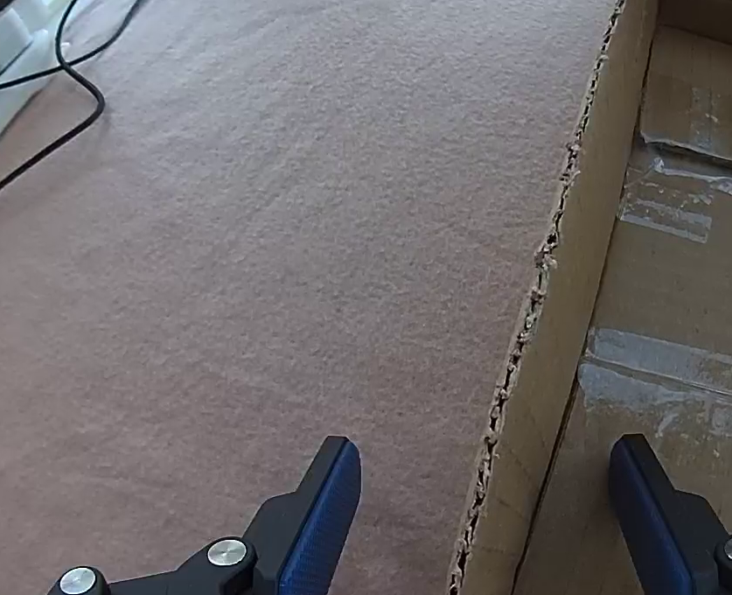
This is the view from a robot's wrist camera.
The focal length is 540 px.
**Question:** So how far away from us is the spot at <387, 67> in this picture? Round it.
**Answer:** 0.21 m

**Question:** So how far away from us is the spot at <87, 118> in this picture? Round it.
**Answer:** 0.24 m

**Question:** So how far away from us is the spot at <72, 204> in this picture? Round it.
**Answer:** 0.22 m

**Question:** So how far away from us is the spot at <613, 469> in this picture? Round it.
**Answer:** 0.11 m

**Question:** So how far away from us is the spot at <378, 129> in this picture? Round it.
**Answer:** 0.19 m

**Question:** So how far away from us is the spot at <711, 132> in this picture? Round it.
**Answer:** 0.15 m

